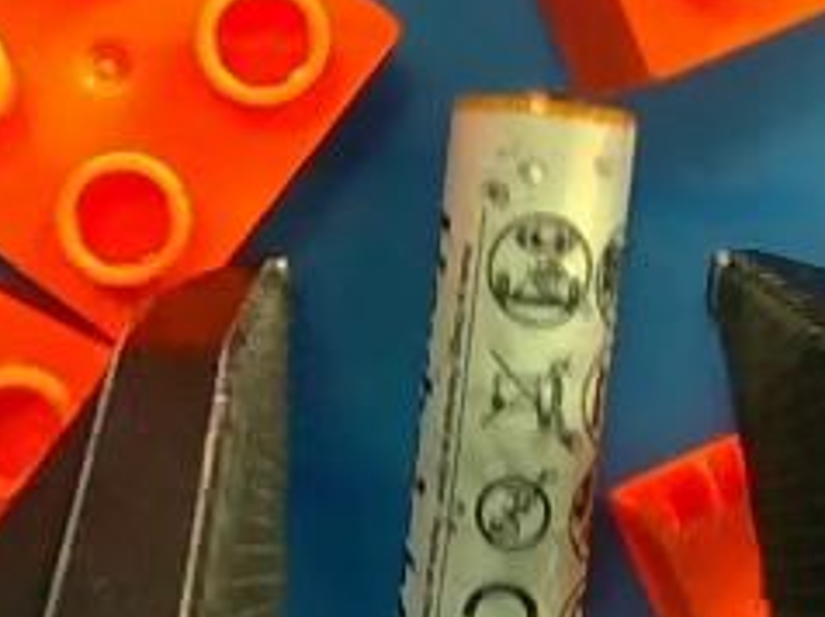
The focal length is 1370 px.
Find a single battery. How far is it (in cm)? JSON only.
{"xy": [518, 421], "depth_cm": 10.2}
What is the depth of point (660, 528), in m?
0.109
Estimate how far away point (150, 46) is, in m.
0.102
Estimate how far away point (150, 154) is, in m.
0.101
